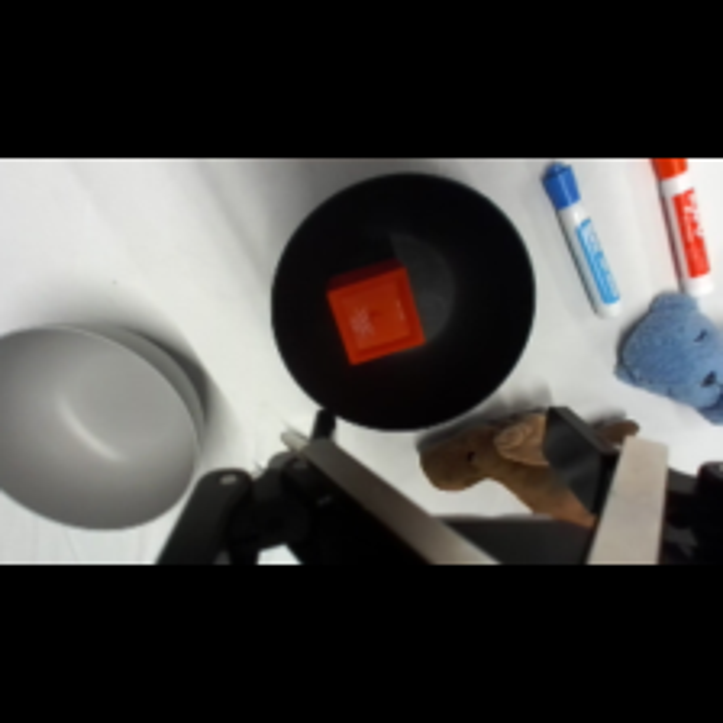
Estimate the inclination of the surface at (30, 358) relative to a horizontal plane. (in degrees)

63°

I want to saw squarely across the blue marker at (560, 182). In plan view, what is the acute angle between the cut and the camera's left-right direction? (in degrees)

33°

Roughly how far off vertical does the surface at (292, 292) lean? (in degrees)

24°

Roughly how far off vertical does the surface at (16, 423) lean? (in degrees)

25°

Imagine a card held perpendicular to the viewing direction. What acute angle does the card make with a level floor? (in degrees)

20°

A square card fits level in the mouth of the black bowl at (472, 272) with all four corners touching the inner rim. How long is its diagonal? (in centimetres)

16.3 centimetres

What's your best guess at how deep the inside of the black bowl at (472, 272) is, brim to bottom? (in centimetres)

5.7 centimetres

